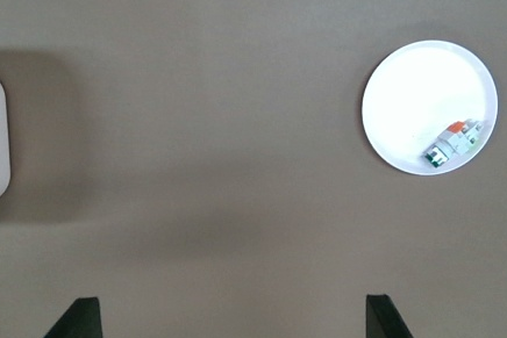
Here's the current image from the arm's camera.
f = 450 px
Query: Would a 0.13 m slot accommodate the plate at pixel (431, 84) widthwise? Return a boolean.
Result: False
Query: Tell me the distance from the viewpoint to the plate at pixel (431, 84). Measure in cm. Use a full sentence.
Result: The depth of the plate at pixel (431, 84) is 62 cm.
